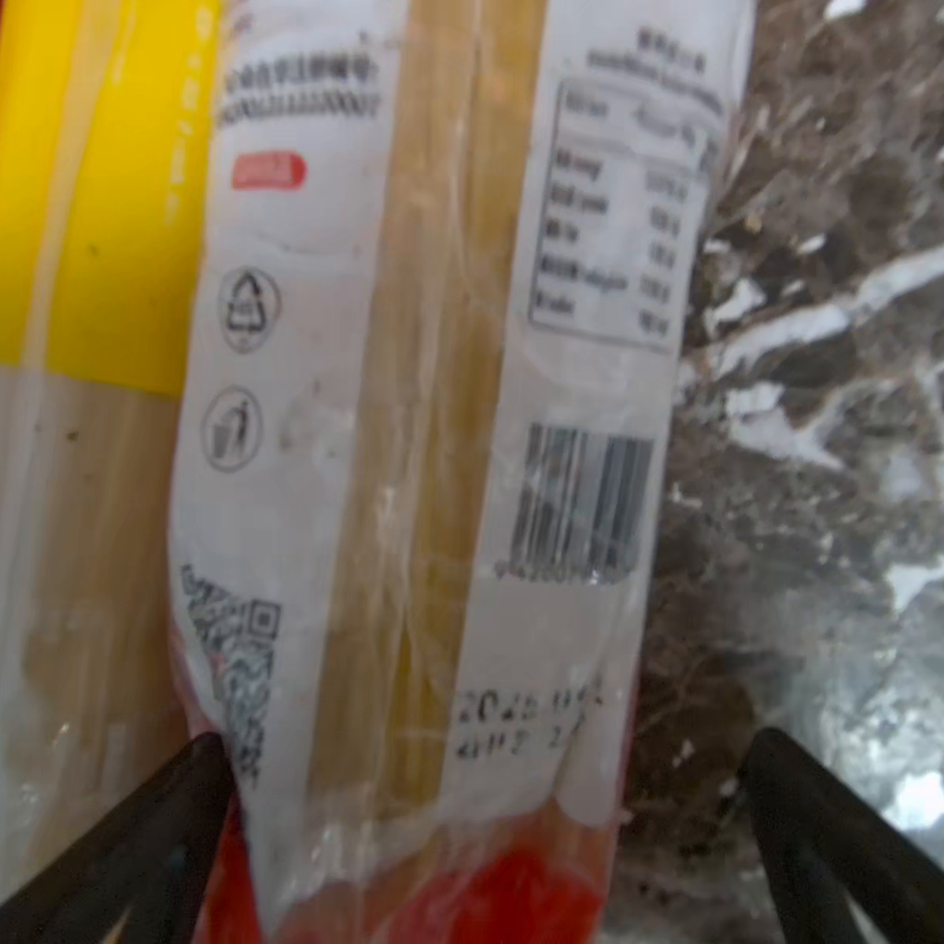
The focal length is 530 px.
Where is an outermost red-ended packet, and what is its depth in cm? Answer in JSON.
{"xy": [420, 491], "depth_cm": 6.8}
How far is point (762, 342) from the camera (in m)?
0.096
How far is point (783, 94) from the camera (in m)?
0.095
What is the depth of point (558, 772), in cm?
7.9
